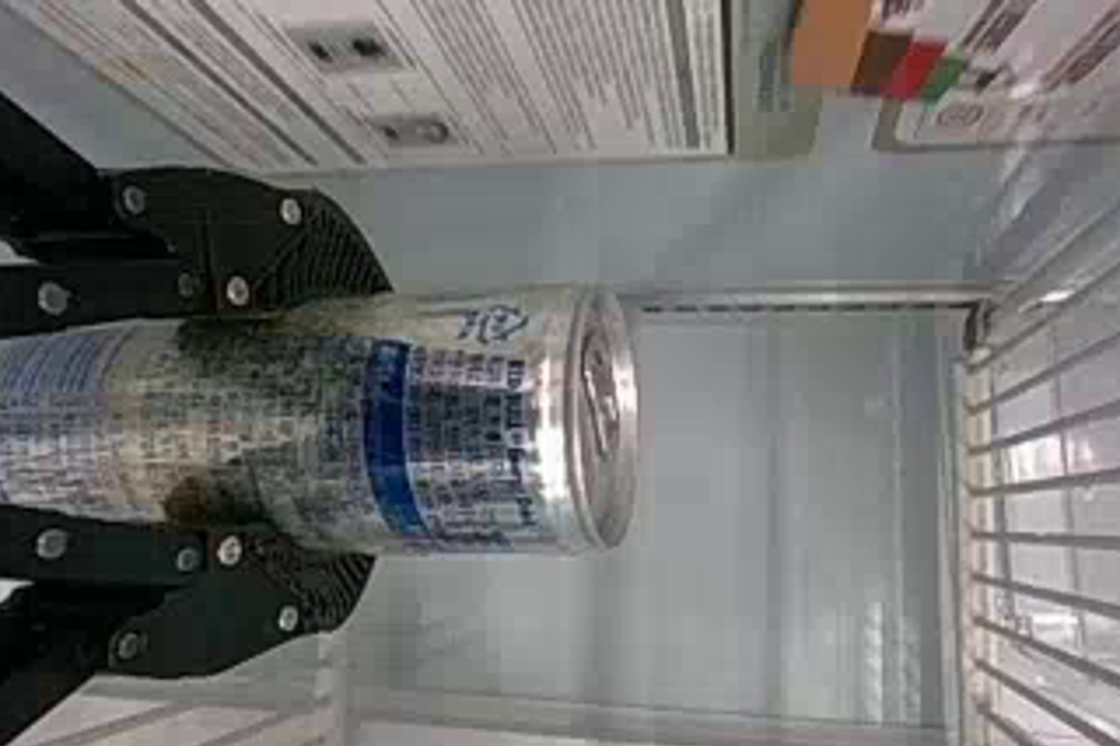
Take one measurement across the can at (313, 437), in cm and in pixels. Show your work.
Actual size ≈ 4.7 cm
Edge pixels: (313, 306), (313, 548)
Size in pixels = 548 - 306 = 242 px
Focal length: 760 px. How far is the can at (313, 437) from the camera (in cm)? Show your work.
Distance = focal length · actual size / size in pixels = 760 · 4.7 / 242 = 14.8 cm
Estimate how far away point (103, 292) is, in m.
0.11
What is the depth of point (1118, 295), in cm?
19.5
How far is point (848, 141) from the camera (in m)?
0.19
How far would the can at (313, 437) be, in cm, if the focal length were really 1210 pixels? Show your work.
Distance = focal length · actual size / size in pixels = 1210 · 4.7 / 242 = 23.5 cm
